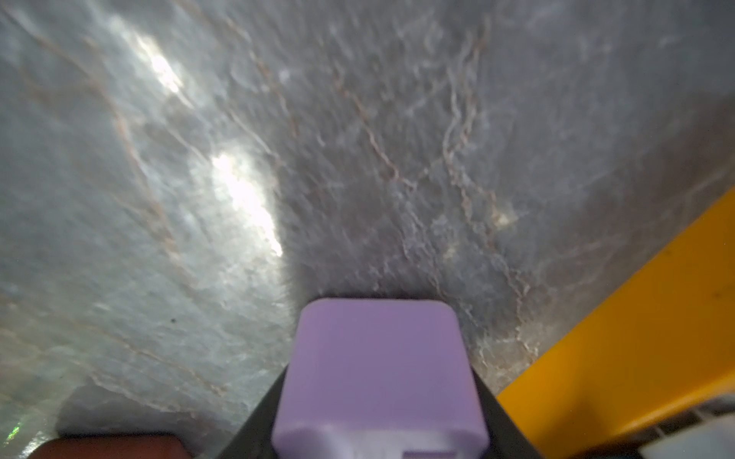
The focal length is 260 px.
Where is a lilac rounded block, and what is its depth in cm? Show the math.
Pixel: (391, 351)
Opposite edges: (285, 378), (472, 378)
Apparent size = 472 − 285 = 187 px
True size ≈ 4.9 cm
Distance = focal length × true size ÷ apparent size = 260 × 4.9 ÷ 187 = 6.8 cm
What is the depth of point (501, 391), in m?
0.13
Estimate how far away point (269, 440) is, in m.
0.06
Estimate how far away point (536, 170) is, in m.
0.06
